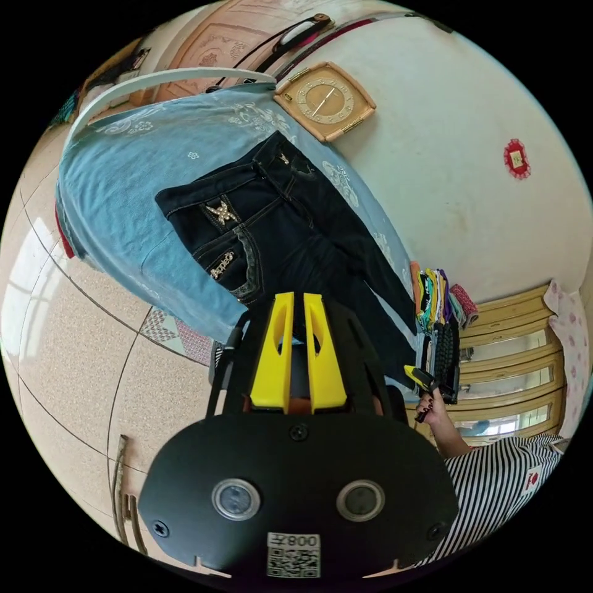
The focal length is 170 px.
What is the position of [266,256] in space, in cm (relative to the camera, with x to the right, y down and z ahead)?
(-5.6, -8.0, 29.6)

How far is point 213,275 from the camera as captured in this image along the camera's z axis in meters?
0.23

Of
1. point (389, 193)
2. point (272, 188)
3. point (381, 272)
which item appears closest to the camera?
point (272, 188)

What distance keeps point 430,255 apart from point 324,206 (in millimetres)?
1233

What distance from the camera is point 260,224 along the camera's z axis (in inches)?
12.02

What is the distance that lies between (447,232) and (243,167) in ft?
4.64

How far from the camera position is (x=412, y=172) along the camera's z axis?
0.73 metres

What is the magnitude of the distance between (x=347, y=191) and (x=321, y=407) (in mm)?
855

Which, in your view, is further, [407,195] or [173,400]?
[407,195]

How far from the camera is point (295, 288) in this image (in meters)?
0.33

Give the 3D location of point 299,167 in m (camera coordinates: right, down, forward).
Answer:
(0.005, -0.419, 0.445)

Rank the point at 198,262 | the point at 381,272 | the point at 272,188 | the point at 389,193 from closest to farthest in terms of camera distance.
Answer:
the point at 198,262 → the point at 272,188 → the point at 381,272 → the point at 389,193

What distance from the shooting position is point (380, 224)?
0.88 meters

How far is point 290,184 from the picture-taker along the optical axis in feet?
1.25

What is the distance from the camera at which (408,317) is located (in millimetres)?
890

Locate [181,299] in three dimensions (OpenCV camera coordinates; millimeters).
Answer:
(-185, -5, 238)

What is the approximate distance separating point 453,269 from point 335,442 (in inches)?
72.00

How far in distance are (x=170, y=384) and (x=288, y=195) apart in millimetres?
822

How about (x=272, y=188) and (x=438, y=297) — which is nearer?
(x=272, y=188)

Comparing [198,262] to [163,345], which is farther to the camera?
[163,345]

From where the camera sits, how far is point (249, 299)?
0.813 feet

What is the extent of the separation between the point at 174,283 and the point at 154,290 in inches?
1.53

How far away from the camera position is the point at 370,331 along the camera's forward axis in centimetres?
54.1
